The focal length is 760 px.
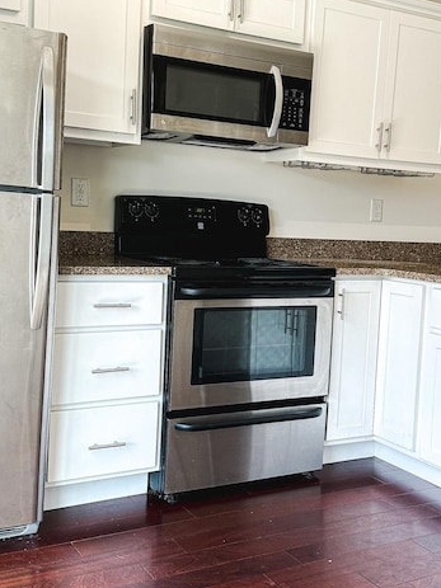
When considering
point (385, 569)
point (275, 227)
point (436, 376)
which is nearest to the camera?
point (385, 569)

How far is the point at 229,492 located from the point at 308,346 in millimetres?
648

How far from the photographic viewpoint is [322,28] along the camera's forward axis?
3.19 metres

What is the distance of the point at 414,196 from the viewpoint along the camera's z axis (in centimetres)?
398

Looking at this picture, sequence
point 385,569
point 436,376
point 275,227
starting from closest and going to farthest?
point 385,569 < point 436,376 < point 275,227

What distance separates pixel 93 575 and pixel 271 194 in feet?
6.37

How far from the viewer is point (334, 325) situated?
318cm

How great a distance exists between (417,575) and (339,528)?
1.28 ft

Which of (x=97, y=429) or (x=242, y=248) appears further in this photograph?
(x=242, y=248)

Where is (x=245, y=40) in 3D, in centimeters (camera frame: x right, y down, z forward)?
(10, -103, 307)

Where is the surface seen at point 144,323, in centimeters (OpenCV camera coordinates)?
(-27, 10, 275)

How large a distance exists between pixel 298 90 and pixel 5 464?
72.0 inches

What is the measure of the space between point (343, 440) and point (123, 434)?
40.3 inches

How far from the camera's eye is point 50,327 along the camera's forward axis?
2428mm

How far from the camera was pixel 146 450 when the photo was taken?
9.21 feet

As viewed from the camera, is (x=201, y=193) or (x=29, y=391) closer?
(x=29, y=391)

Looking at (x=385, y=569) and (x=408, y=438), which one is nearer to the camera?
(x=385, y=569)

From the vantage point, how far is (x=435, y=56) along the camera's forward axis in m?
3.46

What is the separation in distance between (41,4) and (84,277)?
963mm

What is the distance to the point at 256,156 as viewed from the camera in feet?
11.5

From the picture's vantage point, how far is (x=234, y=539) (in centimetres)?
255

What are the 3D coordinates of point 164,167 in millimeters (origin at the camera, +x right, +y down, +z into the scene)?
(-238, -547, 3292)

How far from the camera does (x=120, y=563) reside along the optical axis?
2342mm
